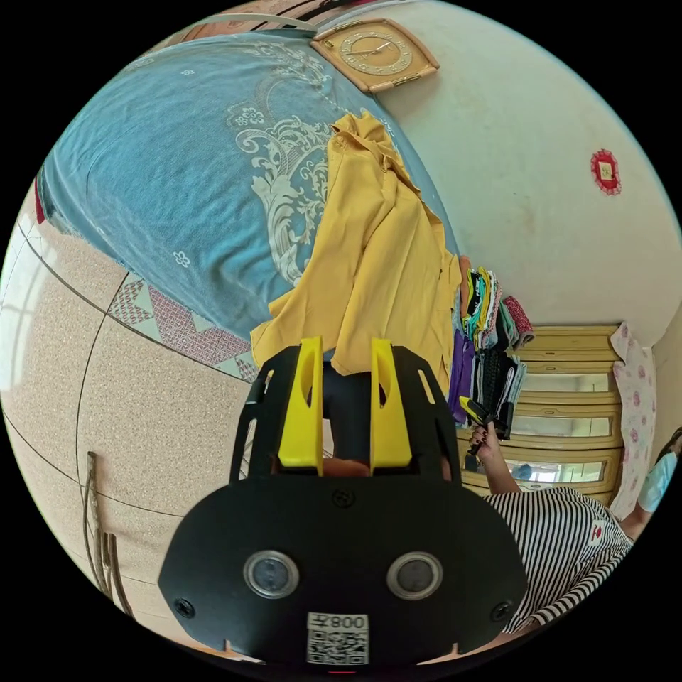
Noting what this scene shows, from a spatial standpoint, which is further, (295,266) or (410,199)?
(410,199)

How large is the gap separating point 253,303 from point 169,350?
0.52 metres

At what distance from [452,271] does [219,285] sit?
828 millimetres

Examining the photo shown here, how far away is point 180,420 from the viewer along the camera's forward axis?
0.53m

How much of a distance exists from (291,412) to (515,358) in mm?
1481

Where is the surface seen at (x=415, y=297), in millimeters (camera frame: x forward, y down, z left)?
(448, -118, -169)

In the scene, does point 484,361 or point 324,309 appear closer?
point 324,309

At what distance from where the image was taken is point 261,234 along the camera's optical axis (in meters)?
0.19

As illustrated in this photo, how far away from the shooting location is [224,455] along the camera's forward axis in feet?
2.14

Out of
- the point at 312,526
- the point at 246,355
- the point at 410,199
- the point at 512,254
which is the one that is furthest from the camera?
the point at 512,254

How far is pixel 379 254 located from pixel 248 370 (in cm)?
66.3

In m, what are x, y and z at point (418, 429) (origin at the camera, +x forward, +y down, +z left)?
(0.070, 0.032, -0.028)

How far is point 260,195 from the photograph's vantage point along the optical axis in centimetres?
18.0

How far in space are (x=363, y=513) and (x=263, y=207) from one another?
0.27 m

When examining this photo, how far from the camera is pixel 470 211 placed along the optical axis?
0.83 metres

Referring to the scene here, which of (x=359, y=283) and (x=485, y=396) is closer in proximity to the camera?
(x=359, y=283)

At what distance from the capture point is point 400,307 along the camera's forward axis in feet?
1.27

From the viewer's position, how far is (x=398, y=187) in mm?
381

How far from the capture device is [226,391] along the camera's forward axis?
67.2cm

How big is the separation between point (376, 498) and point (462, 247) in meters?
1.45

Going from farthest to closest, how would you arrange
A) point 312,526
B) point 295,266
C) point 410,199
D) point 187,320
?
point 187,320
point 410,199
point 295,266
point 312,526

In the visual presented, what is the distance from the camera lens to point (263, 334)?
0.912ft

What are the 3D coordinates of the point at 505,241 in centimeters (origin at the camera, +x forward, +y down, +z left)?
(89.3, -65.0, -99.7)
